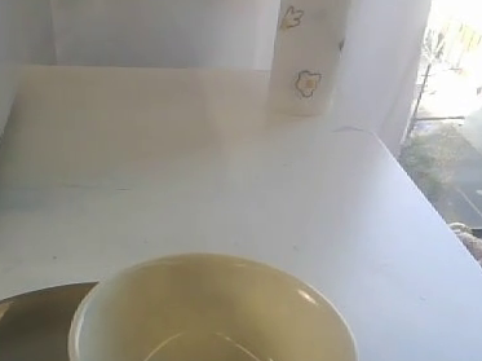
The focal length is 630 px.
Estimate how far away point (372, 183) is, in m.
0.51
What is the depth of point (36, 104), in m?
0.61
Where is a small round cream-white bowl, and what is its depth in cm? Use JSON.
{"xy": [216, 348], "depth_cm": 31.8}
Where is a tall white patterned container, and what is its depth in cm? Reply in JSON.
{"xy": [314, 38], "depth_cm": 56.2}
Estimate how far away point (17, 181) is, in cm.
48.3
